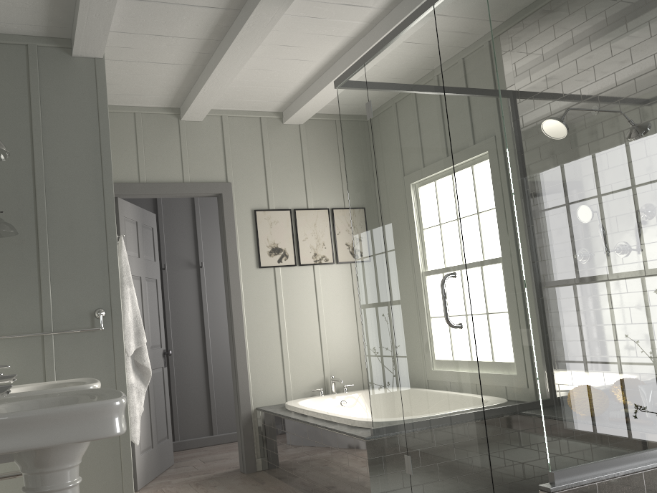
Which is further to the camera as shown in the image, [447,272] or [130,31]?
[130,31]

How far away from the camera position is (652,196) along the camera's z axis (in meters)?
2.60

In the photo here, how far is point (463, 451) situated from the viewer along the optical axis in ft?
8.57

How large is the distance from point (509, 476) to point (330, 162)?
11.1 feet

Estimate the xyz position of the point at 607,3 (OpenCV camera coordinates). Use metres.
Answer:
(1.11, -0.97, 2.65)

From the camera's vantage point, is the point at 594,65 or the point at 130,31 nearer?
the point at 594,65

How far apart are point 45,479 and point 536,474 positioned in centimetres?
164

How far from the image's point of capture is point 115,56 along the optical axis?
3804 mm

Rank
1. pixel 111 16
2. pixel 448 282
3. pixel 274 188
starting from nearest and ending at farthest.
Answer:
1. pixel 448 282
2. pixel 111 16
3. pixel 274 188

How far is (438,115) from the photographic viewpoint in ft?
8.76

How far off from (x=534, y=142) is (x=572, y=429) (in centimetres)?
102

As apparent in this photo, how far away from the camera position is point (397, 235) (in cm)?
298

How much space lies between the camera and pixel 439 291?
2.71 metres

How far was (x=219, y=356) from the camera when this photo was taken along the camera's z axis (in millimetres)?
5983

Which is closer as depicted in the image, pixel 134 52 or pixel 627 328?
pixel 627 328

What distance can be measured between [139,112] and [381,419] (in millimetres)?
2908

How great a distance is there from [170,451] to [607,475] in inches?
146

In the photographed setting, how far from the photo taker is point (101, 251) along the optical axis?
11.2 feet

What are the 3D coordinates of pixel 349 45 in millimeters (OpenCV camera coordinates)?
(130, -1274, 4065)

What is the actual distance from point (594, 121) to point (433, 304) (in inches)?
37.4

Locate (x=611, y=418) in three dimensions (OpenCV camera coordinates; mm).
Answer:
(1008, 617, 2344)

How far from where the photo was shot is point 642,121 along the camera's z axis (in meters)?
2.64

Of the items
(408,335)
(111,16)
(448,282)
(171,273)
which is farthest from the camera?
(171,273)
